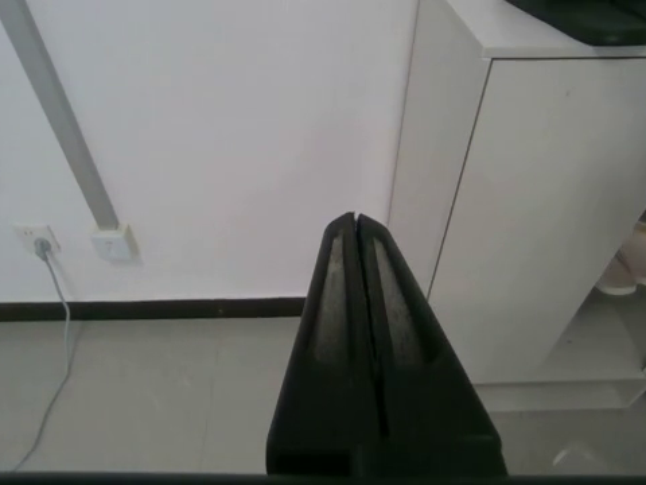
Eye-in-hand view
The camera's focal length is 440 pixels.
[INFO] viewer distance to pixel x=279, y=263: 863 millimeters
[INFO] farther of pixel x=115, y=73 and pixel x=90, y=233: pixel x=90, y=233
[INFO] estimated depth of pixel x=545, y=373: 770 millimeters
[INFO] pixel x=197, y=35 depth: 583 millimeters
